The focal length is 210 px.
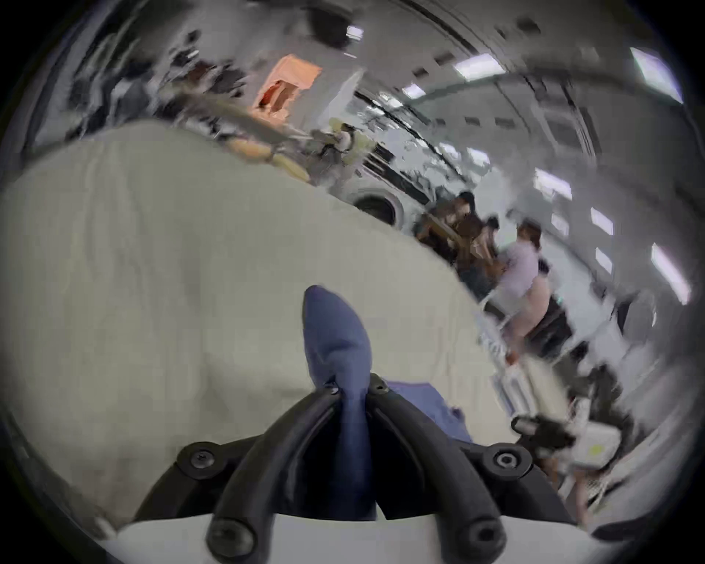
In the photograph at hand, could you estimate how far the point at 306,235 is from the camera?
52.5 cm

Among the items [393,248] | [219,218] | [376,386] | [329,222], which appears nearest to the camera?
[376,386]

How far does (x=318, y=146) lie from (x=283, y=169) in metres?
4.574

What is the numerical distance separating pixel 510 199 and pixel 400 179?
657.5 cm

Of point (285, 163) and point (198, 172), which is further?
point (285, 163)

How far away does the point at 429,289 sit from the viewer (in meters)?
0.730

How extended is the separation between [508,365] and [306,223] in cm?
87.2

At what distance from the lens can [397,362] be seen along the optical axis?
365 mm

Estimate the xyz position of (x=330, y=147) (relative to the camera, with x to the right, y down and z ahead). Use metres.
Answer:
(-0.616, -3.779, 5.028)

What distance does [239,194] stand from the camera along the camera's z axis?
1.605 ft

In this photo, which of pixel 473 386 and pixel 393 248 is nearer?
pixel 473 386

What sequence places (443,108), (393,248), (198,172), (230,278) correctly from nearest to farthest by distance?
(230,278), (198,172), (393,248), (443,108)

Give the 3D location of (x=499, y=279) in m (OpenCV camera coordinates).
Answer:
(1.079, -0.020, 1.304)

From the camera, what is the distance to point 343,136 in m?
4.854

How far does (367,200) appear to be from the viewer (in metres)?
1.318

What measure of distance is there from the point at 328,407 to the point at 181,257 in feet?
1.059

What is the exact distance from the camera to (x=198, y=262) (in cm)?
26.9

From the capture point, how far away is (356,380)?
9.7cm

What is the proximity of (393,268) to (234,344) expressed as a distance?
0.546 meters

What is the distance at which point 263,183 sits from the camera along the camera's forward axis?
2.087ft

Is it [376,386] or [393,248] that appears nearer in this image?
[376,386]

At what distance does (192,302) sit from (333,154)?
611.2 centimetres

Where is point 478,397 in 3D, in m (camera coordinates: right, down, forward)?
(0.311, 0.283, 0.407)
